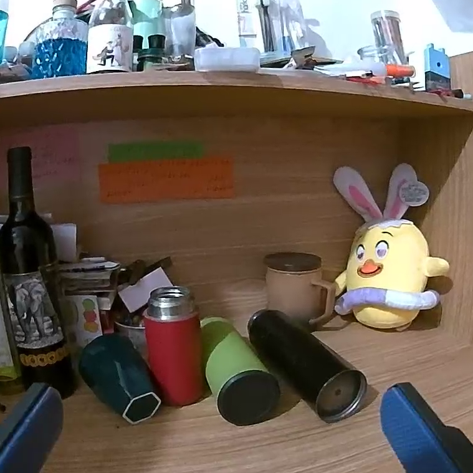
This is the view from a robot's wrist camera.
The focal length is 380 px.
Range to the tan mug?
About 56.8 centimeters.

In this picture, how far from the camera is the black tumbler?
About 37.7 centimeters.

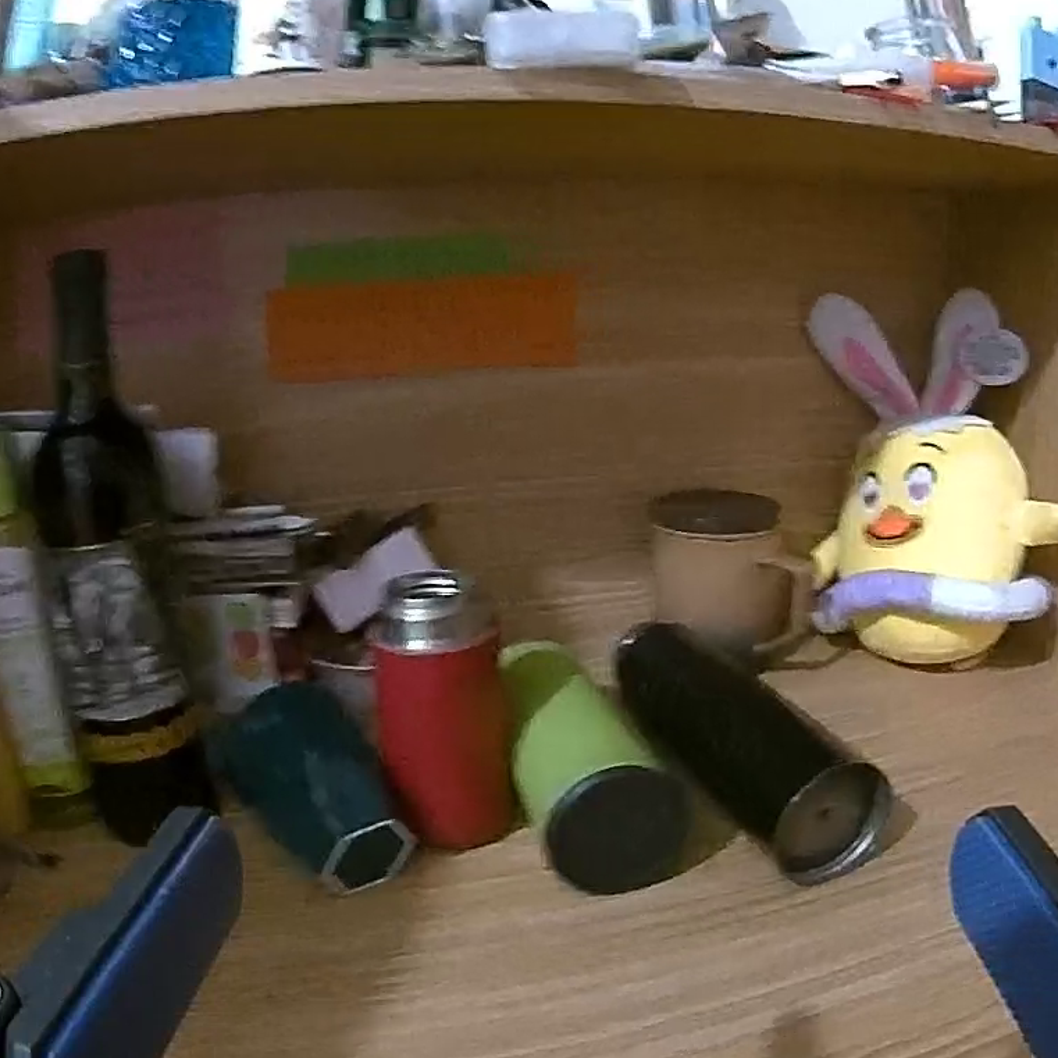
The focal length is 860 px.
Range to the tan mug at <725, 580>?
About 55.5 centimeters.

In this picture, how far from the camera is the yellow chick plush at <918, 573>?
About 52.7 centimeters.

